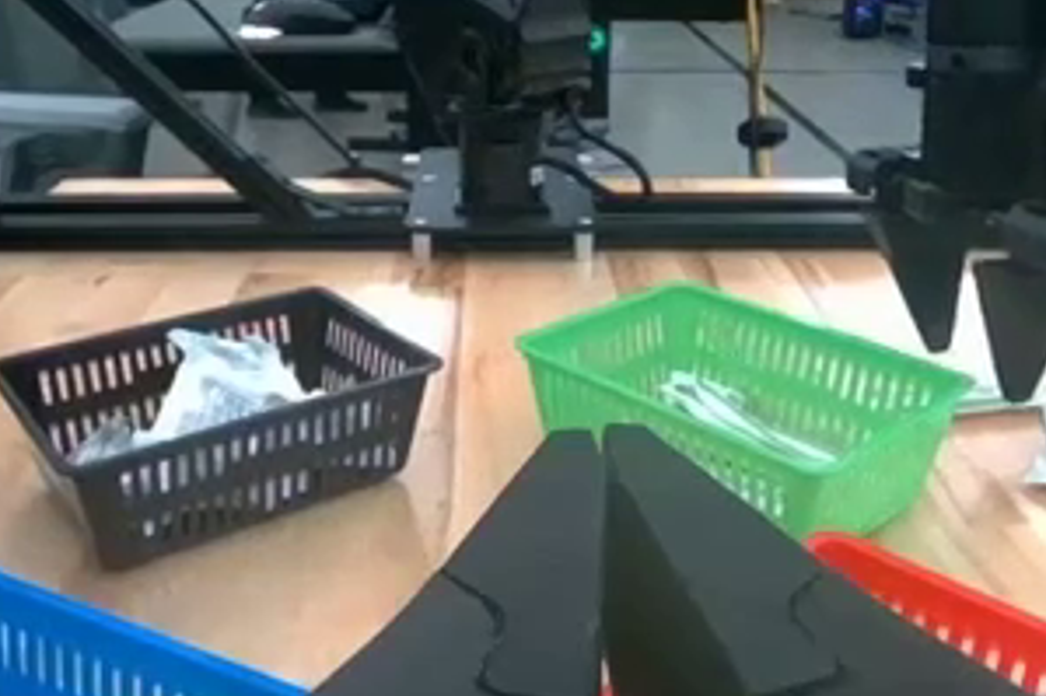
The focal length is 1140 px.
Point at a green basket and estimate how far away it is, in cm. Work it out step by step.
Pixel: (844, 393)
Edges: (529, 334), (929, 473)
Span in the image = sqrt((929 - 529)^2 + (473 - 334)^2) = 423 px
Actual span: about 17.0 cm
Distance from the camera = focal length * actual span / span in the image = 1140 * 17.0 / 423 = 45.8 cm
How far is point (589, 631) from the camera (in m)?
0.066
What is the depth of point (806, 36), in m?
4.348
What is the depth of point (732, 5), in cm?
145.1
